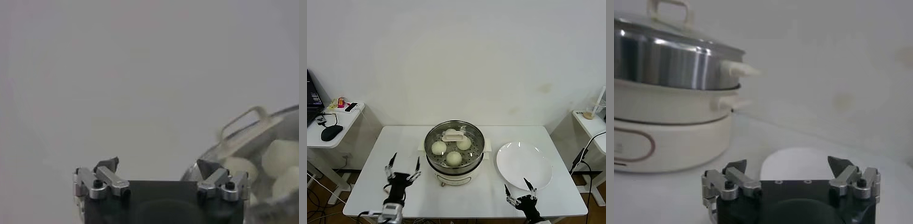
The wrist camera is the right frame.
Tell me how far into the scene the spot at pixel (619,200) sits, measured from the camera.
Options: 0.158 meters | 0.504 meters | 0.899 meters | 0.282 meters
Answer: 0.282 meters
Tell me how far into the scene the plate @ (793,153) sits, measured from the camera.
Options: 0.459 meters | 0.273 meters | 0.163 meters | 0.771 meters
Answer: 0.459 meters
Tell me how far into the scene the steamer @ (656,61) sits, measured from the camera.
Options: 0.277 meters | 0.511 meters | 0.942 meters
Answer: 0.277 meters
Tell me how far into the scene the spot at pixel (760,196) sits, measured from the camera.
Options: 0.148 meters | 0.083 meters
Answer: 0.148 meters
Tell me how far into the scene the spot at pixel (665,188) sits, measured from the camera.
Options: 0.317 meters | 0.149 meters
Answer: 0.317 meters
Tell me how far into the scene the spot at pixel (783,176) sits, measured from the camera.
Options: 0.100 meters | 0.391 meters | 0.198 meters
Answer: 0.391 meters
